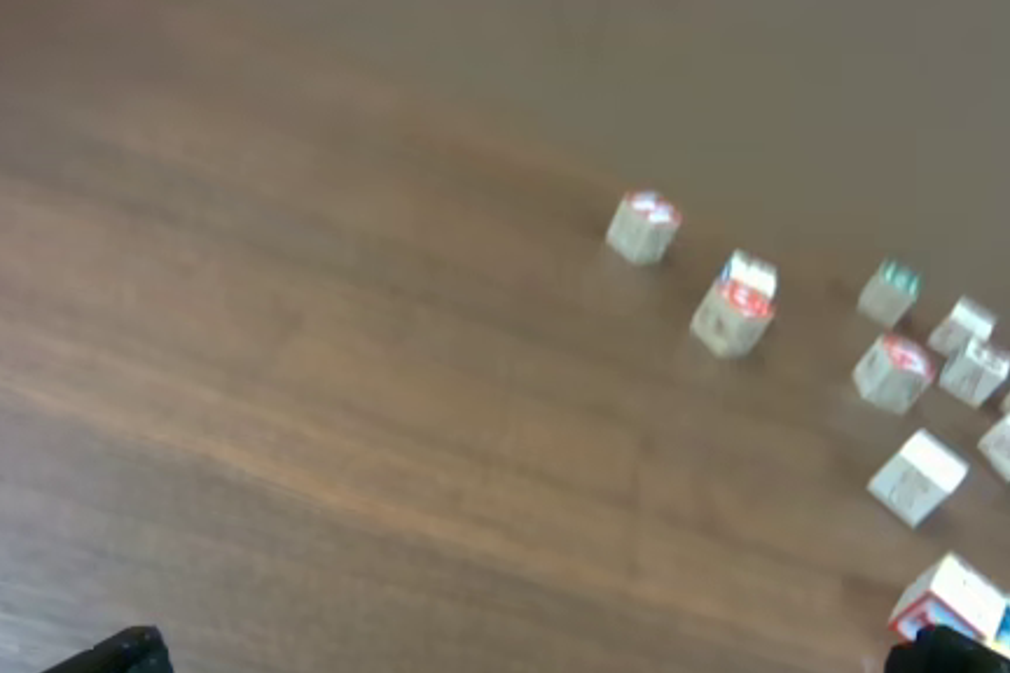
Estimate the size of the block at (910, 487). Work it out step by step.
Physical size ≈ 4.0 cm
Endpoints: (891, 508), (945, 450)
Size in pixels = √((945 − 891)² + (508 − 450)²) = 79 px
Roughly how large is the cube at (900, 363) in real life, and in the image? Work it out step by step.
Physical size ≈ 4.7 cm
Endpoints: (870, 401), (918, 343)
Size in pixels = √((918 − 870)² + (401 − 343)²) = 75 px
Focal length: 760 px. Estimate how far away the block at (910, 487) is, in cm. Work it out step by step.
Depth = focal length × physical size / size in pixels = 760 × 4.0 / 79 = 38.5 cm
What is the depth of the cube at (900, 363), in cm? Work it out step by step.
Depth = focal length × physical size / size in pixels = 760 × 4.7 / 75 = 47.6 cm
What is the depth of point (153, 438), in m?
0.258
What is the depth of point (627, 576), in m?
0.293
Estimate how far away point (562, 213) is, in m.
0.498
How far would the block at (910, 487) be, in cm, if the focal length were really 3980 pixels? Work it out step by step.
Depth = focal length × physical size / size in pixels = 3980 × 4.0 / 79 = 201.5 cm
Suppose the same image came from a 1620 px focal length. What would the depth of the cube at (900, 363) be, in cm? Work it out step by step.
Depth = focal length × physical size / size in pixels = 1620 × 4.7 / 75 = 101.5 cm
